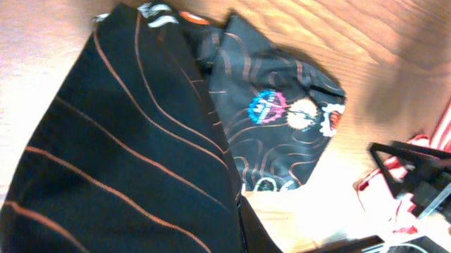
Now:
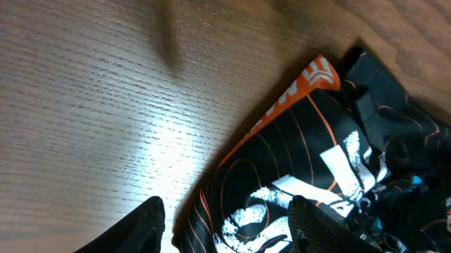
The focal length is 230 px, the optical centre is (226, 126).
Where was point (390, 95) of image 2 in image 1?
[264, 45]
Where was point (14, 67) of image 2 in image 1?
out of view
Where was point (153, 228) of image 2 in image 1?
on the gripper
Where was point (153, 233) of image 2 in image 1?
on the gripper
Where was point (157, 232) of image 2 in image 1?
on the gripper
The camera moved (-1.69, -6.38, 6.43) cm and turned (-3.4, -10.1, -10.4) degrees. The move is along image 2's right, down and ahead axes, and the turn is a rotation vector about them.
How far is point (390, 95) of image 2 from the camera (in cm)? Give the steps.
Match in image 1: (264, 45)
Lens distortion: small
With the camera's turn undone = (264, 45) rotated by (3.4, 10.1, 10.4) degrees = (325, 37)
Parallax in x = 325 - 390 = -65 px
Pixels from centre = 325 - 226 = 99 px
Depth = (focal length * move right - pixels from centre * move ahead) / parallax = (230 * (-1.69) - 99 * 6.43) / (-65) = (-388.7 - 636.57) / (-65) = -1025.27 / (-65) = 15.8 cm
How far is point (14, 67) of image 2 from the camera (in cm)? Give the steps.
Match in image 1: out of view, so can't triangulate
Estimated depth ≈ 11.3 cm
